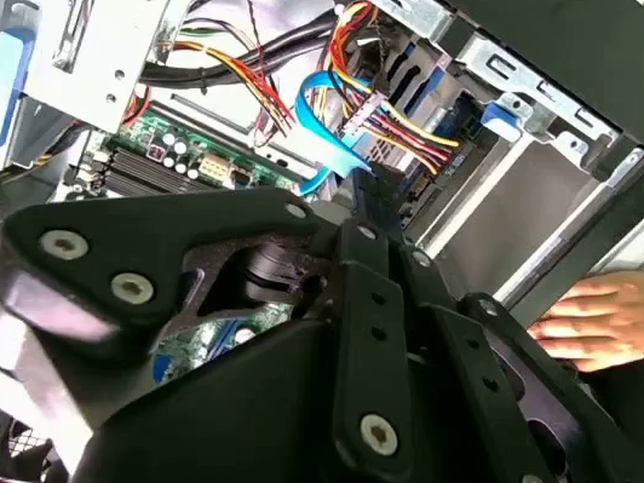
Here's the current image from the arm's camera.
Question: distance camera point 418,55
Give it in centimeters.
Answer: 26.2 centimeters

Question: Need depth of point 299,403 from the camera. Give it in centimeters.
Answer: 7.4 centimeters

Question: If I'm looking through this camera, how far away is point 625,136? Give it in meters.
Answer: 0.196 meters

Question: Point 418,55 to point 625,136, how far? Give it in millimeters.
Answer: 115 millimeters

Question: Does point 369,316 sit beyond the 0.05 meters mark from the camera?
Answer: yes

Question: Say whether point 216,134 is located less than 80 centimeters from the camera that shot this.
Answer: yes

